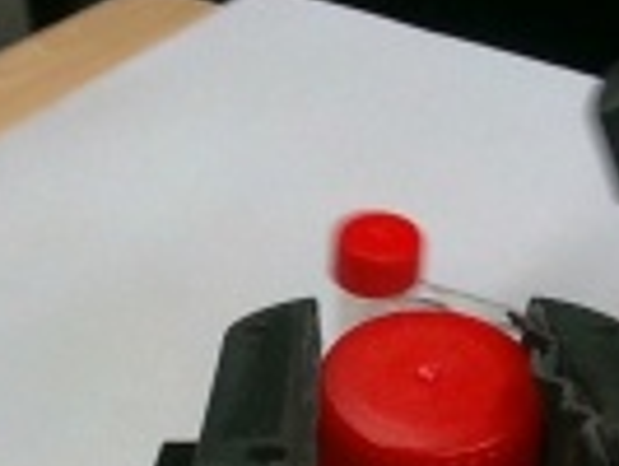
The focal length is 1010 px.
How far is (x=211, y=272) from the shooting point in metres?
0.427

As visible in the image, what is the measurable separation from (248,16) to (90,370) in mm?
329

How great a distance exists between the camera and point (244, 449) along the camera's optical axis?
0.072 meters

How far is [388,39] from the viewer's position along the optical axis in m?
0.624

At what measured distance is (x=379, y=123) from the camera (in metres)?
0.536

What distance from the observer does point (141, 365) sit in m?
0.378

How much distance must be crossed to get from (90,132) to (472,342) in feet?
1.494

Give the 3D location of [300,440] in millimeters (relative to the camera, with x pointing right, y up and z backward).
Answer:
(-1, -15, -74)

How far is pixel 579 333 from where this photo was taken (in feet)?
0.291

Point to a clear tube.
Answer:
(425, 431)

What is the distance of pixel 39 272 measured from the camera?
0.424 metres

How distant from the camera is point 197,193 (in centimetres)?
47.7

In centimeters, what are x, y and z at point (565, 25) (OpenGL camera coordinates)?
(27.8, 22.1, -112.5)
